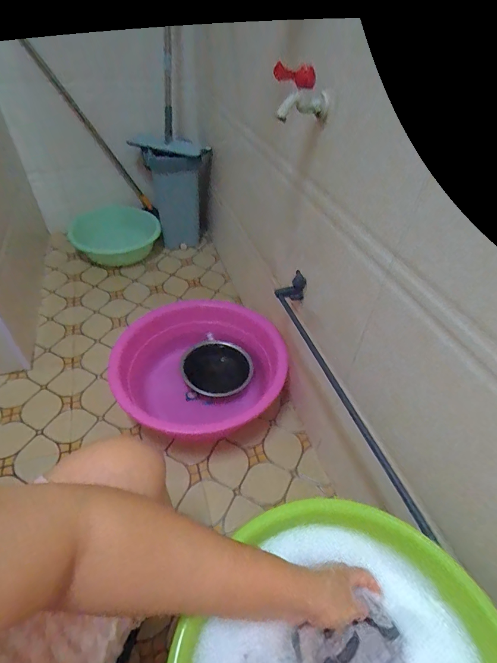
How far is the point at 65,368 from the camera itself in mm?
1081

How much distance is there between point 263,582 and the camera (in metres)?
0.33

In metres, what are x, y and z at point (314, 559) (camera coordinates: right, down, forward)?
(0.079, 0.274, 0.414)

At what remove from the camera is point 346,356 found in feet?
2.15

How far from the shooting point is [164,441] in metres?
0.85

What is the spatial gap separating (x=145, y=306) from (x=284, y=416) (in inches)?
24.47

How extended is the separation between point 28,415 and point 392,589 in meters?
0.94

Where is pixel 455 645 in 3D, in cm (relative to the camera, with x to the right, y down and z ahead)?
(21.9, 33.3, 36.5)

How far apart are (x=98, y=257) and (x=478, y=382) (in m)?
1.31

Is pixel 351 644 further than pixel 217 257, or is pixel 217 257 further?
pixel 217 257

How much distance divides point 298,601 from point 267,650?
0.07 m

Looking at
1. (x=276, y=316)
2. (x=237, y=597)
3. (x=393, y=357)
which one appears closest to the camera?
(x=237, y=597)

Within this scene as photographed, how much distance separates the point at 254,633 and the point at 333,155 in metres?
0.67

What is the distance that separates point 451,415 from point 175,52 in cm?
119.3

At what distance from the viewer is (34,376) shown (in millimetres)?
1026

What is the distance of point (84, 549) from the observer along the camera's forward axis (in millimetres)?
275

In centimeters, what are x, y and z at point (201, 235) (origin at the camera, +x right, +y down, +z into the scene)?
(-20.0, -40.6, 145.4)

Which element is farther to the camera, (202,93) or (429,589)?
(202,93)

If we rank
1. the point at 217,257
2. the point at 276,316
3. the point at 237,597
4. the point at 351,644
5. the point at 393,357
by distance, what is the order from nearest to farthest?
the point at 237,597, the point at 351,644, the point at 393,357, the point at 276,316, the point at 217,257

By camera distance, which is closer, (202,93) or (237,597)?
(237,597)

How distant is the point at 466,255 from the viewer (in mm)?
391

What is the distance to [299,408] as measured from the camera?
981 millimetres

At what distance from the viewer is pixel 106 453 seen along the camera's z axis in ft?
1.26
